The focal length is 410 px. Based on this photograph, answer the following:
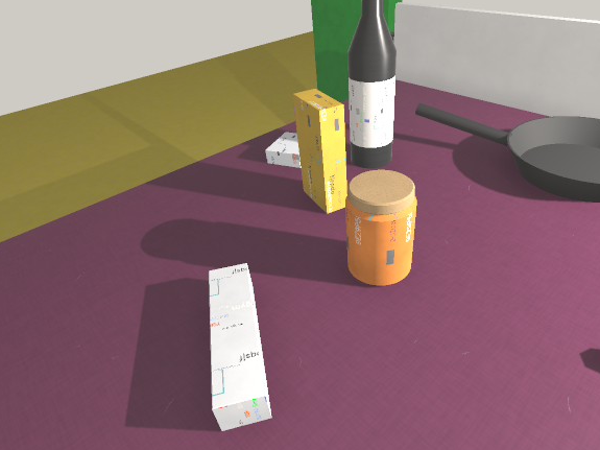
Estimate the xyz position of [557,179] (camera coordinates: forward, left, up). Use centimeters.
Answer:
(56.7, -37.4, 6.7)

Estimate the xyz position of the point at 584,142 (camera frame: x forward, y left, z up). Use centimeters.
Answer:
(70.3, -51.3, 14.9)

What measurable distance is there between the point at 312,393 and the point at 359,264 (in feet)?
0.516

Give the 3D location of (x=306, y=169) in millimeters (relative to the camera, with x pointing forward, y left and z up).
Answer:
(636, -11, 86)

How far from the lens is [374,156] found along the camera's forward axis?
2.310ft

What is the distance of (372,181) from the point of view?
45.2 centimetres

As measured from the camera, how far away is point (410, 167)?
70.8 cm

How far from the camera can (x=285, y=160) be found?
74.9 centimetres

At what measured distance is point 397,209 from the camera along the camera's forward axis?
419 mm

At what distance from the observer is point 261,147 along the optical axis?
82.9cm

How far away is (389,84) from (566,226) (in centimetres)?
33.4

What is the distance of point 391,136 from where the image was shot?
0.702 meters

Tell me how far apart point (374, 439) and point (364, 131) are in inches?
19.08

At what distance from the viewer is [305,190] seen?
672 millimetres

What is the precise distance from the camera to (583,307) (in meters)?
0.426

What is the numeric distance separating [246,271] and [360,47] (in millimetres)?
381
